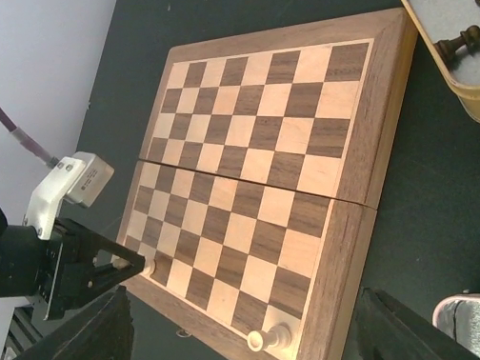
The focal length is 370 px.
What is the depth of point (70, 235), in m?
0.285
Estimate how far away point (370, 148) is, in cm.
25.3
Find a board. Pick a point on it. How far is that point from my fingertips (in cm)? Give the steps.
Where the fingertips would meet: at (244, 310), depth ≈ 9.6 cm
Board: at (252, 201), depth ≈ 31.3 cm
Ahead = object depth − fingertip depth = 31.3 − 9.6 = 21.7 cm
Right of the fingertips ≈ 1.4 cm
Down from the fingertips ≈ -1.6 cm
Distance = √(ahead² + right² + down²) = √(21.7² + 1.4² + (-1.6)²) = 21.8 cm
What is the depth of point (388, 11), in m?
0.267
